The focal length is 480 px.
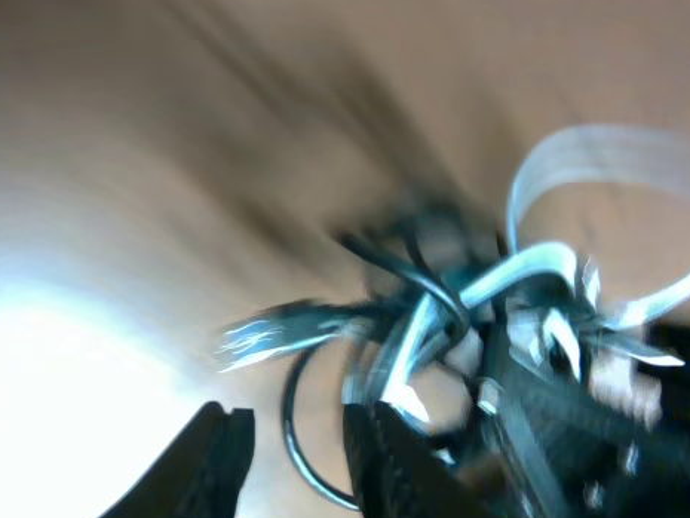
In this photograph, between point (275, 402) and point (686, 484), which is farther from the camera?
point (275, 402)

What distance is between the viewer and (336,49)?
0.25 metres

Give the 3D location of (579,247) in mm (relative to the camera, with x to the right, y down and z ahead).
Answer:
(203, -10, 441)

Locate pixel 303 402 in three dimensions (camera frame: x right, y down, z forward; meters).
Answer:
(-0.026, 0.086, 0.287)

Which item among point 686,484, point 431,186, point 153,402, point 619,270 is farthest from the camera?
point 619,270

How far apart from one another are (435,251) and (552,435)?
0.16m

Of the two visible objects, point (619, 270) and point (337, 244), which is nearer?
point (337, 244)

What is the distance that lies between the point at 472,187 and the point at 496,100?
61mm

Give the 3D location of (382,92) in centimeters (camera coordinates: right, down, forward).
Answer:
(2.0, -9.4, 27.7)

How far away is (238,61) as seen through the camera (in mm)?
222

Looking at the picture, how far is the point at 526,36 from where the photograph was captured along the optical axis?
34.2 cm

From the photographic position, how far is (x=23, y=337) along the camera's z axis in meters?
0.19

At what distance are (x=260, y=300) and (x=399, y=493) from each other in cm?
19.9

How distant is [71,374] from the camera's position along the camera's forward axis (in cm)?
20.3

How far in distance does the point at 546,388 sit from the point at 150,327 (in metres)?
0.17

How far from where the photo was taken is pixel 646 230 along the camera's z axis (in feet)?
1.69

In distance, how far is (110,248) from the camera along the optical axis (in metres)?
0.20

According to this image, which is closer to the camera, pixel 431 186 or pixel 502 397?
pixel 502 397

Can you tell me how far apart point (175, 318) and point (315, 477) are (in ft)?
0.48

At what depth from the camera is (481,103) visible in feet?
1.08

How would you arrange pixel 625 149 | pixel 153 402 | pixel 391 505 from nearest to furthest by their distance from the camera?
pixel 391 505
pixel 153 402
pixel 625 149

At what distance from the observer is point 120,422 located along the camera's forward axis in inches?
8.68

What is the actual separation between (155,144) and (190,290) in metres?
0.07
